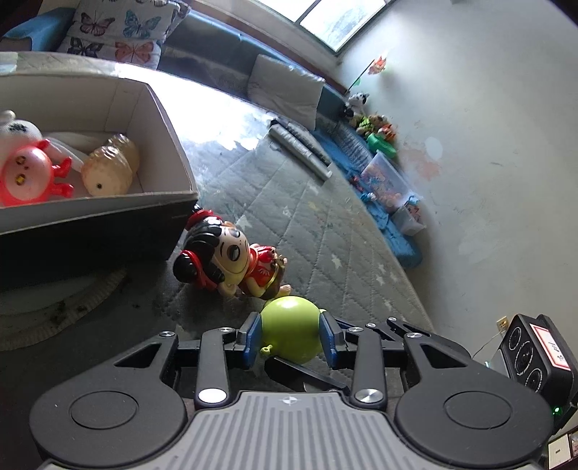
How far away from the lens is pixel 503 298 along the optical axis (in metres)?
1.39

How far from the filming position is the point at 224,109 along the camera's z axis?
0.46 m

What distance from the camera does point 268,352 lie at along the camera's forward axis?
0.504 ft

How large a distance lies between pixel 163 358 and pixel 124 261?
0.390ft

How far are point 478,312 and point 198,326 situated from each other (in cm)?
194.6

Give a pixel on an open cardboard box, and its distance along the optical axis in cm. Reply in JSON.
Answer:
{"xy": [159, 119], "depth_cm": 19.5}

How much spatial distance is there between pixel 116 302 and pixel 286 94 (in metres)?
1.96

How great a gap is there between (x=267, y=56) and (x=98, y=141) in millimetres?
1844

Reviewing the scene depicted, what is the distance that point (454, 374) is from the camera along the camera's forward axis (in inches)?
2.46

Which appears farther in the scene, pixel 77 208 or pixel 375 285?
pixel 375 285

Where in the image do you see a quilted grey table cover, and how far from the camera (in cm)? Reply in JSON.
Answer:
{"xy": [311, 231], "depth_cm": 37.5}

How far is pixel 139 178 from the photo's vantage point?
0.22 metres

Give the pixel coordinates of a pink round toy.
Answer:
(27, 175)

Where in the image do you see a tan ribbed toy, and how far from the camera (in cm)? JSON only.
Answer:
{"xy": [108, 170], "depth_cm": 16.0}

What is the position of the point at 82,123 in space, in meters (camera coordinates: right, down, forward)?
(-0.225, -0.142, 0.197)

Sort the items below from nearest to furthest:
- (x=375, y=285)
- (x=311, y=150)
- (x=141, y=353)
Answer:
(x=141, y=353)
(x=375, y=285)
(x=311, y=150)

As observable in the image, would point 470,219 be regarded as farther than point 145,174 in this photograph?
Yes

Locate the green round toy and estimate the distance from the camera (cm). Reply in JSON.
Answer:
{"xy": [292, 334], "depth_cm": 15.4}

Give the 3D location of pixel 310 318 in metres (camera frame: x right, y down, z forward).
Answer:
(0.012, 0.039, 0.160)

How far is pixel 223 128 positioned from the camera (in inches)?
15.80

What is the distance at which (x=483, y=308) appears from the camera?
149.2cm

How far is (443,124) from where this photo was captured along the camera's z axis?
5.619 ft
